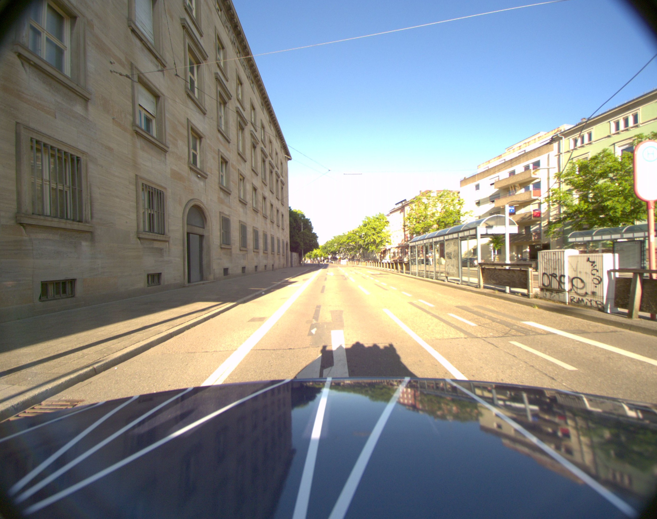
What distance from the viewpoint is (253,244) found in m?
22.1

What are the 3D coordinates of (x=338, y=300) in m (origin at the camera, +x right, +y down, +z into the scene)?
(0.33, 1.55, 9.20)

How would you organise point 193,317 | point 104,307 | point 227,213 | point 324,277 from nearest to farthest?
point 193,317
point 104,307
point 227,213
point 324,277

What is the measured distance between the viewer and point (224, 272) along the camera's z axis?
16.3 meters

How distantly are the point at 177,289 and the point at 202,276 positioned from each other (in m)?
2.93

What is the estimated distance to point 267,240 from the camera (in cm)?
2661

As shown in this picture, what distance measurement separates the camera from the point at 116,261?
8.00 meters

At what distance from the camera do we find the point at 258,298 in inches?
414

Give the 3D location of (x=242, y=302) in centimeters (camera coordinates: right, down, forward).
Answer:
(-341, 158, 901)

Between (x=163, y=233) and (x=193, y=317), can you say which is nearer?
(x=193, y=317)

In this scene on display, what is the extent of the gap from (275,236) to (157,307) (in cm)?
2355

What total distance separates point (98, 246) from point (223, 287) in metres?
6.11

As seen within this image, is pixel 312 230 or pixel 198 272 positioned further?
pixel 312 230

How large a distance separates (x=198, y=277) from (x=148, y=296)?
4022 mm

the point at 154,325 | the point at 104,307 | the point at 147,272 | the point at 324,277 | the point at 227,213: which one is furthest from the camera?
the point at 324,277

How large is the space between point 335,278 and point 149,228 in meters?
12.4

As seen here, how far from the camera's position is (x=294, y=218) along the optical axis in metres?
54.1

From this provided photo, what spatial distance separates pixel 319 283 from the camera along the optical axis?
50.5 feet

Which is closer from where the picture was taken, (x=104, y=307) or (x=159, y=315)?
(x=159, y=315)

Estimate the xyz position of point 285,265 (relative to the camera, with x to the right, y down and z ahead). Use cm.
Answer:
(-714, 60, 3681)

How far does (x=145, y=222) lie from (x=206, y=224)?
4886 mm

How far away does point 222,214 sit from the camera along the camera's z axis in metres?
15.8

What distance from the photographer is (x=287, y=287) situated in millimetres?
14400
